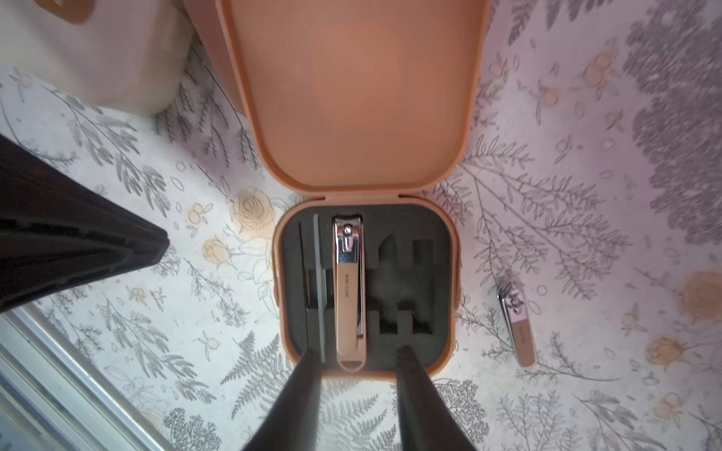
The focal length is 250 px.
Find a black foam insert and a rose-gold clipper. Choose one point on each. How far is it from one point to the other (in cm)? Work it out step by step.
Black foam insert: at (407, 240), depth ≈ 15.0 cm
Rose-gold clipper: at (349, 293), depth ≈ 15.5 cm
Offset across the image ≈ 4.6 cm
Depth offset = 15.5 − 15.0 = 0.5 cm
Distance = √(offset across the image² + depth offset²) = √(4.6² + 0.5²) = 4.6 cm
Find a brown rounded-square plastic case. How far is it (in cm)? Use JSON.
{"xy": [357, 77], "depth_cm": 12.1}
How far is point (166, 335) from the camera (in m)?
0.190
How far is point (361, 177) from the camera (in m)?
0.142
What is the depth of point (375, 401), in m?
0.183
